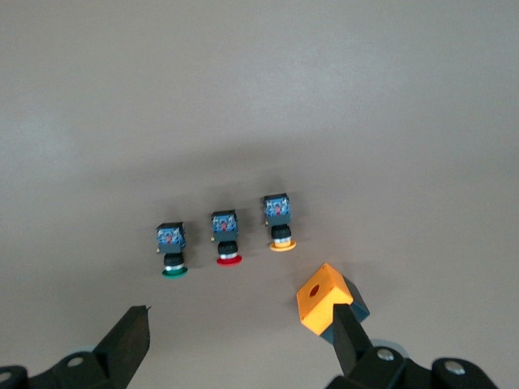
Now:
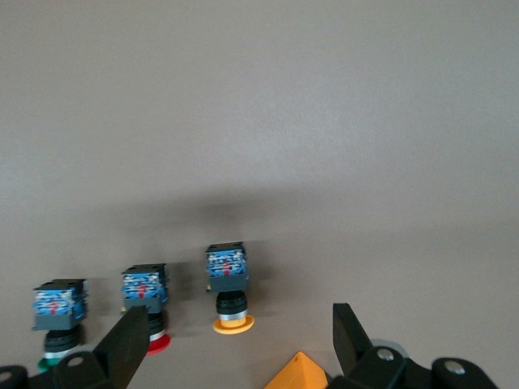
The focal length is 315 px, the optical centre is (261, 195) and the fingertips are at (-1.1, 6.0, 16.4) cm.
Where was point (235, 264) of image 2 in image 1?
[283, 207]
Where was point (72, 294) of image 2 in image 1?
[179, 231]
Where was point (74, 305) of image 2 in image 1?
[181, 237]
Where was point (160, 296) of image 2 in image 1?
[235, 229]
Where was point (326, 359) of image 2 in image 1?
[343, 267]
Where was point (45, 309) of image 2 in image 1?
[164, 240]
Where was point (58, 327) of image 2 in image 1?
[172, 251]
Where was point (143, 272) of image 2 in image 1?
[224, 215]
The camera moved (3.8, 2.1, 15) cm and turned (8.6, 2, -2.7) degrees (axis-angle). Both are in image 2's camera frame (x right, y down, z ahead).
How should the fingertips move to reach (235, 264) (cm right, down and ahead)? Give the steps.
Match in image 1: (283, 207)
Lens distortion: small
With the camera's turn undone = (283, 207) rotated by (-8.6, -2, 2.7) degrees = (271, 256)
Parallax in x = 271 - 235 = 36 px
Pixels from centre = 271 - 261 = 10 px
Depth = (focal length * move right - pixels from centre * move ahead) / parallax = (315 * 3.8 - 10 * 15) / 36 = (1197 - 150) / 36 = 1047 / 36 = 29.1 cm
Right of the camera = (x - centre x) * depth / focal length = (235 - 261) * 29.1 / 315 = -2.4 cm
Down from the camera = (y - centre y) * depth / focal length = (264 - 195) * 29.1 / 315 = 6.4 cm
Offset = (right, down, depth) - fingertips = (-2.4, 6.4, 29.1) - (-1.1, 6.0, 16.4) = (-1.3, 0.4, 12.7) cm
Between the fingers? no
